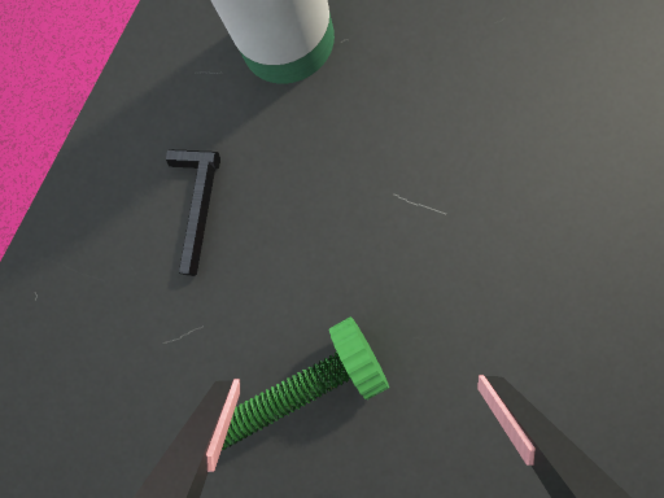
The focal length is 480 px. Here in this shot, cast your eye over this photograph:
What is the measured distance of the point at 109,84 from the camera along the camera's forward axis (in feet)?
0.774

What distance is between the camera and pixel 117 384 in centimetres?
20.3

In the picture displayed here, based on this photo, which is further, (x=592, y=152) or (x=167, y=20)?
(x=167, y=20)

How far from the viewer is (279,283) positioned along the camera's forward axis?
20.1 centimetres

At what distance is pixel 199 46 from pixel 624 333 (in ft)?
0.731

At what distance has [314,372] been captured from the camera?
0.173m

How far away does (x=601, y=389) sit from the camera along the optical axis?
0.572 feet

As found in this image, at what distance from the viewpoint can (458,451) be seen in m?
0.177

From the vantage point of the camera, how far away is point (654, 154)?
18.9 cm

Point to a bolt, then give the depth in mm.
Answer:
[313,384], 172 mm

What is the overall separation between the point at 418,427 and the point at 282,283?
0.255 feet

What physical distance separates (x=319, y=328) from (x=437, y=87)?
0.116 m

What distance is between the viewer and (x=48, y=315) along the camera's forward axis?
0.214 m

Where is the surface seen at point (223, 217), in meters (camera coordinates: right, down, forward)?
(-0.048, -0.014, 0.212)

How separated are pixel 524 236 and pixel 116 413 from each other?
18.2cm

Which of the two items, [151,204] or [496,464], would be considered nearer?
[496,464]

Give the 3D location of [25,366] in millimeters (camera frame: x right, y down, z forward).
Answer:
(-135, 52, 211)

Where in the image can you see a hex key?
(199,201)

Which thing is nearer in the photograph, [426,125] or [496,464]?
[496,464]
